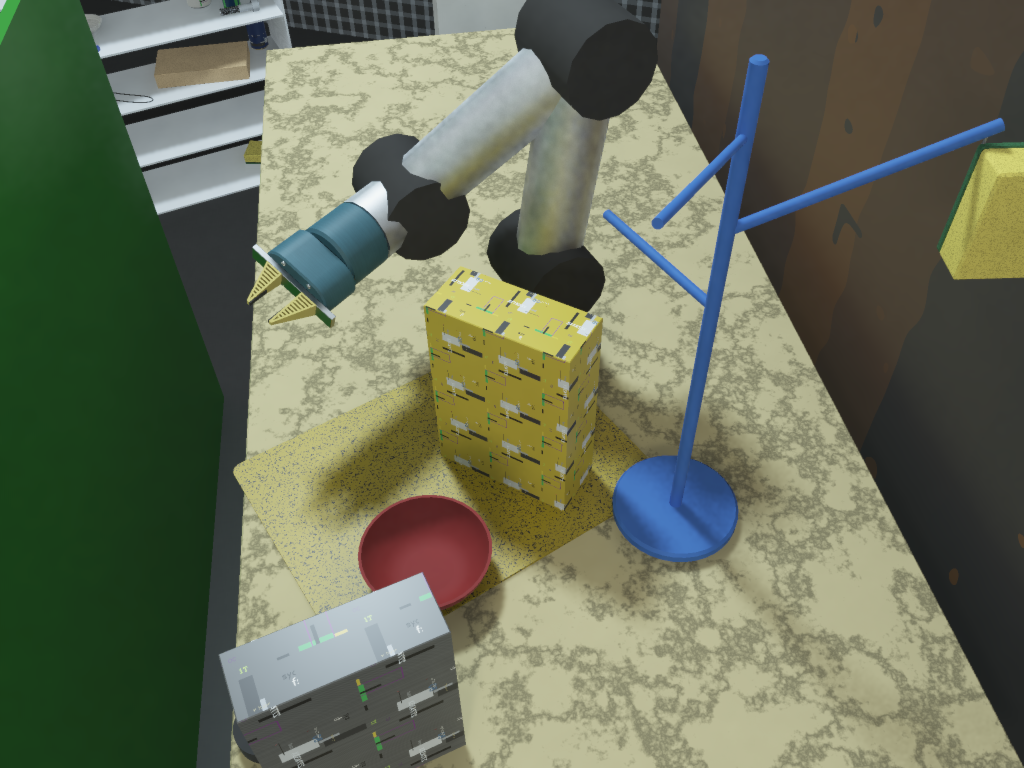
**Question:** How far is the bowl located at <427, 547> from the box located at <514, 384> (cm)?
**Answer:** 20.1

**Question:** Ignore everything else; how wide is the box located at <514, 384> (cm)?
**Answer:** 17.7

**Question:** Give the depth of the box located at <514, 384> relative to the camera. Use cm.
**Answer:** 87.9

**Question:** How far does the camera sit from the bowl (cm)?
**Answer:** 95.1

